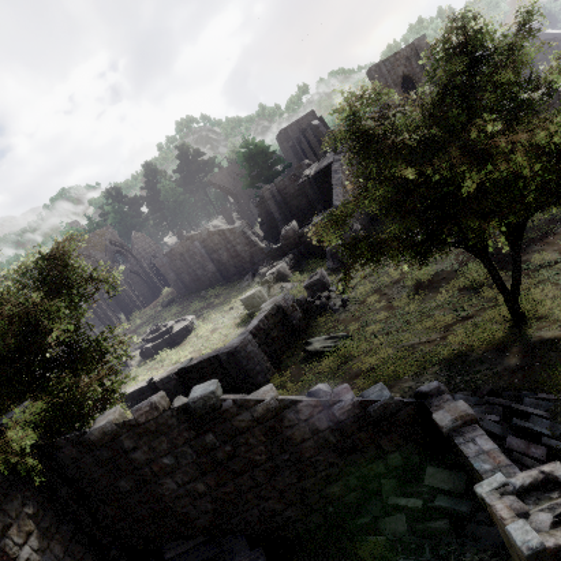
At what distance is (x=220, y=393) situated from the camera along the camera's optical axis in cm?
1026

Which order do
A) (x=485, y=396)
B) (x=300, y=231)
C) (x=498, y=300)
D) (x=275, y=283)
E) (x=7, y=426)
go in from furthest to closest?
(x=300, y=231)
(x=275, y=283)
(x=498, y=300)
(x=485, y=396)
(x=7, y=426)

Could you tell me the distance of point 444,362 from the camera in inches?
595

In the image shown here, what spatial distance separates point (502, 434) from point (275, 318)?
14.2 m

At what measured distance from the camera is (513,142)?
11352mm

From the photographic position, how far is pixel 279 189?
1905 inches

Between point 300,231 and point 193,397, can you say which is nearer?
point 193,397

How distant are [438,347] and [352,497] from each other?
26.4 feet

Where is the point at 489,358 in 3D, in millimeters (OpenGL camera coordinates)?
(6951, -2620, -14213)

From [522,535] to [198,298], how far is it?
38.7 metres

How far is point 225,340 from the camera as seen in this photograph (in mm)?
27744

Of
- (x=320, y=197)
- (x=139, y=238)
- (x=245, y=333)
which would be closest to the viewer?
(x=245, y=333)

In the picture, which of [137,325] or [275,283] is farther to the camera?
[137,325]

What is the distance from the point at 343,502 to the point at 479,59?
40.4ft

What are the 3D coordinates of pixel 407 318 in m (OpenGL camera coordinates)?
(5.96, -1.86, -20.38)

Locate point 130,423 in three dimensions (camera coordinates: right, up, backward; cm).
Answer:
(-352, -337, -991)

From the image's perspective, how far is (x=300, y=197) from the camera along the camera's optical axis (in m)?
47.8

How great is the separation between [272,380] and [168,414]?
1017cm

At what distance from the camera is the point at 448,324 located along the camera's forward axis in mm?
18180

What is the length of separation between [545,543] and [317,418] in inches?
221

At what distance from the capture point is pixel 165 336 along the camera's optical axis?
32.0 m

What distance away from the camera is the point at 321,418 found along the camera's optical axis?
1010cm

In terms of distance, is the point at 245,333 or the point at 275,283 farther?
the point at 275,283
